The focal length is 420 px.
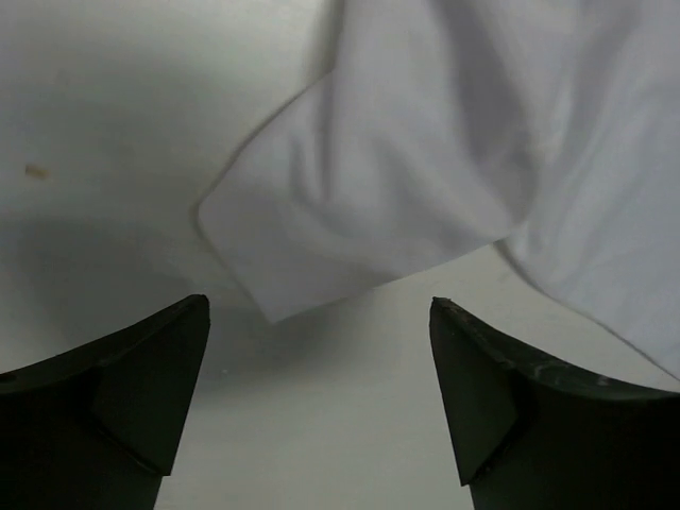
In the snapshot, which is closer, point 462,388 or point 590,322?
point 462,388

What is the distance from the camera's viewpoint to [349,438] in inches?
9.10

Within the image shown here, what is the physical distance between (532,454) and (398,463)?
0.678 ft

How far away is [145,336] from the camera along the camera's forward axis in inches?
4.07

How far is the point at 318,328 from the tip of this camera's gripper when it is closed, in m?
0.04

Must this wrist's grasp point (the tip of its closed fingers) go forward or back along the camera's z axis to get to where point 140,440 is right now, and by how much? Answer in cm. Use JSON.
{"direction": "back", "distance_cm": 5.0}

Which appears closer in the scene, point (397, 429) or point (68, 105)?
point (68, 105)

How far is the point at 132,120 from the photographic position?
0.13 meters

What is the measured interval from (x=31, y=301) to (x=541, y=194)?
211mm

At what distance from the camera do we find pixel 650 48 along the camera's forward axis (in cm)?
17.0

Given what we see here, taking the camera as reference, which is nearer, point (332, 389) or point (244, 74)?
point (244, 74)

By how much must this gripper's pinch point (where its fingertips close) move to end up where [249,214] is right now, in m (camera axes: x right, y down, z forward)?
(-0.025, -0.033, 0.005)

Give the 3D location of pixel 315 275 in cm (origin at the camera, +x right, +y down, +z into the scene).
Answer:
(-0.7, 0.7, 17.5)

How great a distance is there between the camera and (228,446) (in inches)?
8.17

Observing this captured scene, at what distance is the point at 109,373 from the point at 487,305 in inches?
7.07

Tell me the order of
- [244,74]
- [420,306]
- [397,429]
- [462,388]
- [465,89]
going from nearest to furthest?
[462,388], [244,74], [465,89], [420,306], [397,429]

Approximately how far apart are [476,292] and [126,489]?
0.17 meters

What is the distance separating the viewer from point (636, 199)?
209 millimetres

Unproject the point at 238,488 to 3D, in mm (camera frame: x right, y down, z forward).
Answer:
(-51, 124, 224)

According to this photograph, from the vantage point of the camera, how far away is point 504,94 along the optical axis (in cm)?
16.1

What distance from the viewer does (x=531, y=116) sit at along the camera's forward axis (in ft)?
0.56

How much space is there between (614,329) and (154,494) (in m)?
0.27

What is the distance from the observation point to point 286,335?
185 millimetres

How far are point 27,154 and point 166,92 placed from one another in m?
0.05

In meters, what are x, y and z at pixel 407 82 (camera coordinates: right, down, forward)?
(0.027, -0.063, 0.148)

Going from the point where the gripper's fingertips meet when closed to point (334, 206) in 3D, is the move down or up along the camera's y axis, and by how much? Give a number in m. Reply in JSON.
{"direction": "up", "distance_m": 0.037}

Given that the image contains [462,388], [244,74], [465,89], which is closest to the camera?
[462,388]
